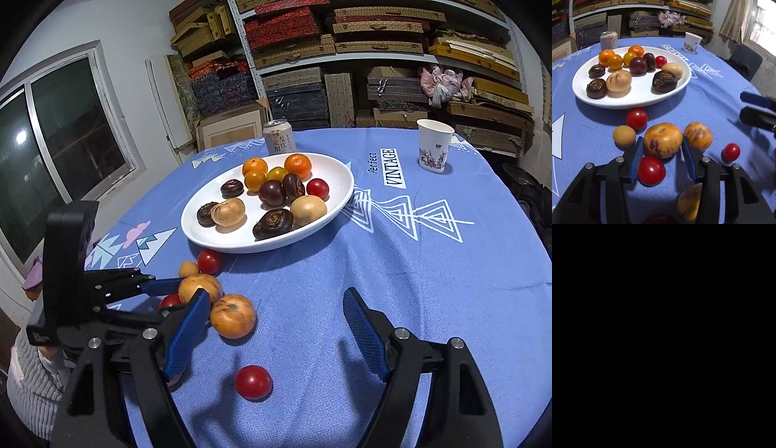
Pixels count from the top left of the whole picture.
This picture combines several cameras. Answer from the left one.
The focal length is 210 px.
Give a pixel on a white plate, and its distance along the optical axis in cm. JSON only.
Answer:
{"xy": [330, 169], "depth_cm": 32.7}

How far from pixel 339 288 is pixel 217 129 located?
5.176ft

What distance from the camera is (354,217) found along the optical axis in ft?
0.84

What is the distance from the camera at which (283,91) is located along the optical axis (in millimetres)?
1183

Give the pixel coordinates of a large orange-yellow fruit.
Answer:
[198, 286]

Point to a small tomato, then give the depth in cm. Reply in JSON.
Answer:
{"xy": [252, 382], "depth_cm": 12.2}

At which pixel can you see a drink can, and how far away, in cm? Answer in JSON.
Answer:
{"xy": [278, 136], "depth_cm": 42.0}

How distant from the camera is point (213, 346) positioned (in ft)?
0.57

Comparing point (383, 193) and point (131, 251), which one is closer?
point (383, 193)

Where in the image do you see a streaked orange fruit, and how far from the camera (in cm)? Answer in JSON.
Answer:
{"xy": [233, 315], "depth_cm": 16.4}

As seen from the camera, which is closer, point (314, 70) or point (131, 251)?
point (131, 251)

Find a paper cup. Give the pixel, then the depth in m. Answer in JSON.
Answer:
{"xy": [433, 145], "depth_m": 0.267}

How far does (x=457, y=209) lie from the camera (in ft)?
0.71

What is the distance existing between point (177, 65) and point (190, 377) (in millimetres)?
1990

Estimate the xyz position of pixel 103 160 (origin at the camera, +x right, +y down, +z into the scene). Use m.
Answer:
(-1.185, -0.508, 1.027)

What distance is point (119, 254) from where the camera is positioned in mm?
348

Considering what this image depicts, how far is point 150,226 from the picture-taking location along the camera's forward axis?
392 mm

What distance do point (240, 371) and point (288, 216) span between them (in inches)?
6.49

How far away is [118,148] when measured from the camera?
1094mm

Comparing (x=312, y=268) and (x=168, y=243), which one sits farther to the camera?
(x=168, y=243)

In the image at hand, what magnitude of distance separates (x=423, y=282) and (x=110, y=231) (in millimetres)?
624

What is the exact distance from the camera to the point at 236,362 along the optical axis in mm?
157

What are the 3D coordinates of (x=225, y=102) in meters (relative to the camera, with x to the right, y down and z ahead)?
(-0.411, -1.047, 1.408)
